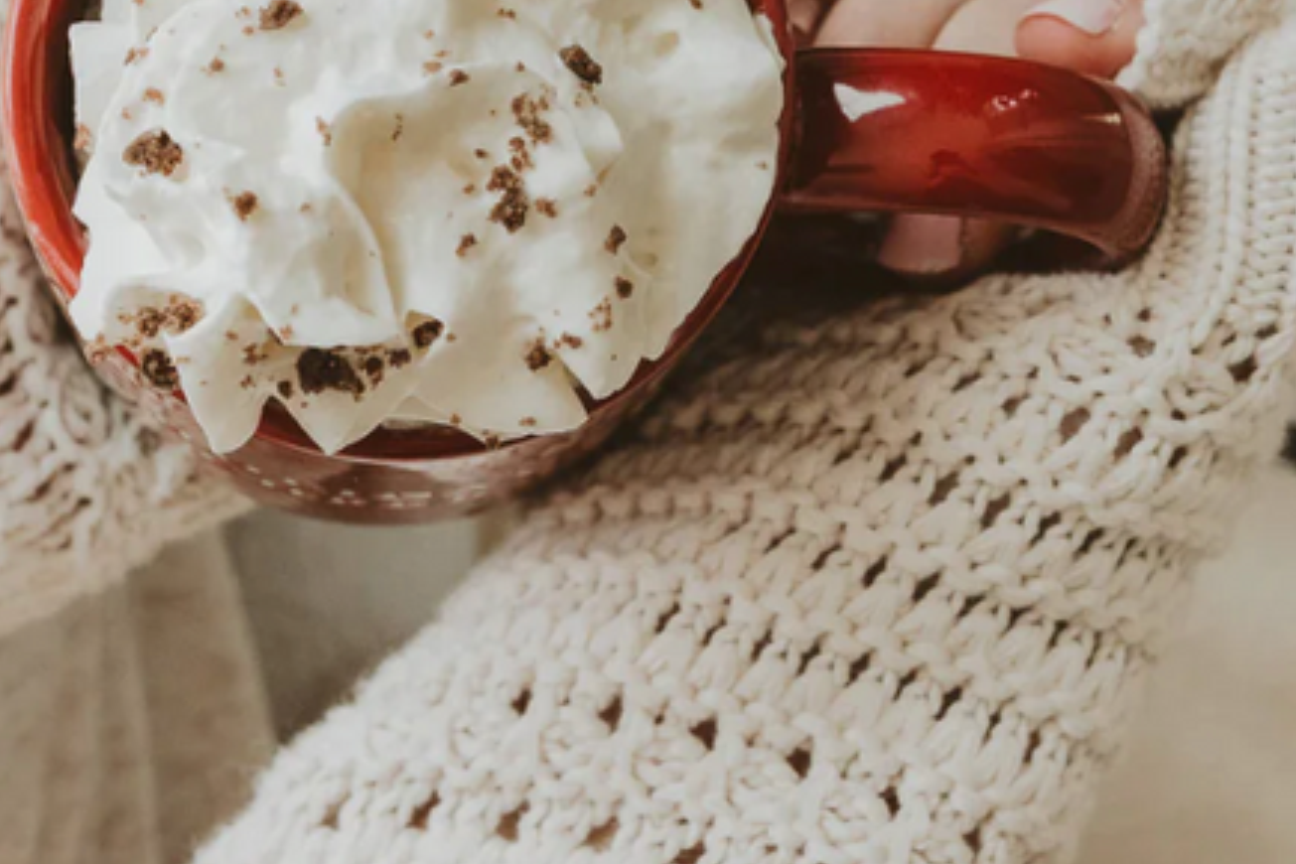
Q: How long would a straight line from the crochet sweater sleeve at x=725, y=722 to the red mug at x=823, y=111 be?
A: 0.098 meters
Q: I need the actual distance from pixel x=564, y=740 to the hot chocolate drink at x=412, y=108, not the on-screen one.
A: 0.122 meters
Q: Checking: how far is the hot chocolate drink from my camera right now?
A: 0.349 meters
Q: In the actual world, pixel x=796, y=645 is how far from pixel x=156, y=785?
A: 0.154 meters
